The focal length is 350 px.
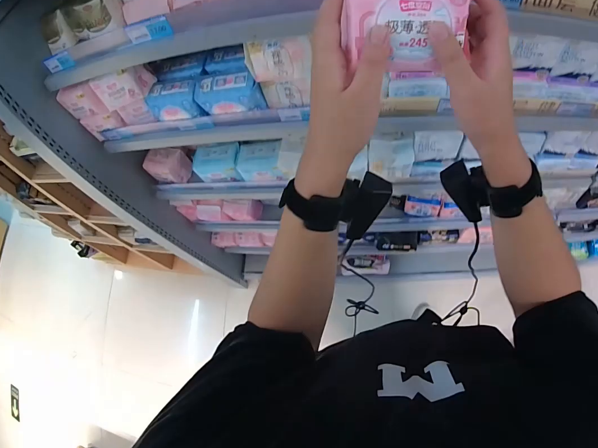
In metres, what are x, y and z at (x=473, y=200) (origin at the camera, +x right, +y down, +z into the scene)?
(0.183, -0.022, 0.330)

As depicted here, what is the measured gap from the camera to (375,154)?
66.2cm

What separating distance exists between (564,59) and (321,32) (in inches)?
17.15

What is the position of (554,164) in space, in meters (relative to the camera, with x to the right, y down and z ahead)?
(0.575, -0.123, 0.616)

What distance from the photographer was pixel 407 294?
1403mm

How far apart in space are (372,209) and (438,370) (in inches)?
6.99

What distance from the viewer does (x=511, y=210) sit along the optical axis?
0.945 feet

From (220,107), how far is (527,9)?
0.494 meters

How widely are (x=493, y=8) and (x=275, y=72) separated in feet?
1.127

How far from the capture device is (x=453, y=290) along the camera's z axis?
133.9cm

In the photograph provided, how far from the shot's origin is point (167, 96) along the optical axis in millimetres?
553

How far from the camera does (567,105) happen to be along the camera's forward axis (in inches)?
17.44

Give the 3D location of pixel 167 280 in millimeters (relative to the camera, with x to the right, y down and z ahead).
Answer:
(-1146, 502, 2812)

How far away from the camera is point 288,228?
1.075 feet

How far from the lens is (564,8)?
27.7 centimetres

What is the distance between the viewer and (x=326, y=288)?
0.374 m

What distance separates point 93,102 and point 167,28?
25.5 cm
